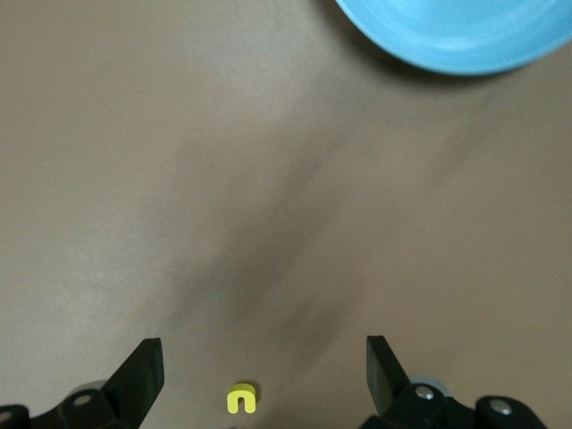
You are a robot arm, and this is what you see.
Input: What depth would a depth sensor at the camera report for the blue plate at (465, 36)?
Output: It's roughly 20.8 cm from the lens.
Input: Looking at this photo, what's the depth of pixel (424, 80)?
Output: 22.2 cm, roughly.
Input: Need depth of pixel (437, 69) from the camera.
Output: 19.6 cm, roughly.
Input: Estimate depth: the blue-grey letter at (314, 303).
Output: There isn't a blue-grey letter in this view.
